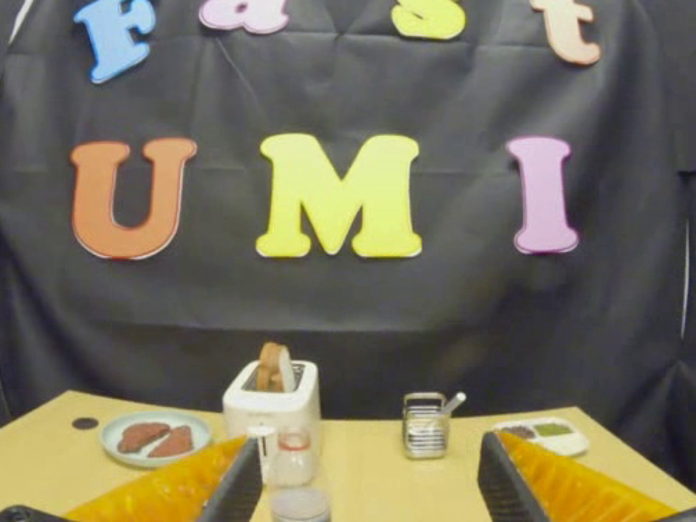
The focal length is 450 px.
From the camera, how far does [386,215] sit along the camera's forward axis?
93.3 centimetres

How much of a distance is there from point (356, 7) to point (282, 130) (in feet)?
1.358

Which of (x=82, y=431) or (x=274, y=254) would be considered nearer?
(x=82, y=431)

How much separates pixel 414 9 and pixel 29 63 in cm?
104.7

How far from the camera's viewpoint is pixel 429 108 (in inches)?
37.54

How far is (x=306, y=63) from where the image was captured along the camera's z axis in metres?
0.943

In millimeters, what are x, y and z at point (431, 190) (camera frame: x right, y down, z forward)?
(174, -171, 938)

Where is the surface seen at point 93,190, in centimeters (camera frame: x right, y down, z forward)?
(-59.2, -18.7, 92.5)

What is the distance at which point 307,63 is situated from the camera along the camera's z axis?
0.944m

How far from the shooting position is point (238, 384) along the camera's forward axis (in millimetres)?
638

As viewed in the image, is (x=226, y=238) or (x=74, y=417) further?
(x=226, y=238)

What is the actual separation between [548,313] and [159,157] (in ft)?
3.144

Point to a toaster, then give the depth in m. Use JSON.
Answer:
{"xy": [271, 398], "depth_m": 0.588}

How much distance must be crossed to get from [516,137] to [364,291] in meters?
0.524

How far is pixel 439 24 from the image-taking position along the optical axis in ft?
3.127

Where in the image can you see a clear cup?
[292,459]

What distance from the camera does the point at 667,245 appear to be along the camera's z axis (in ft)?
3.061

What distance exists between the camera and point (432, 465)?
0.622 meters

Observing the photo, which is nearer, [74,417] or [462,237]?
[74,417]
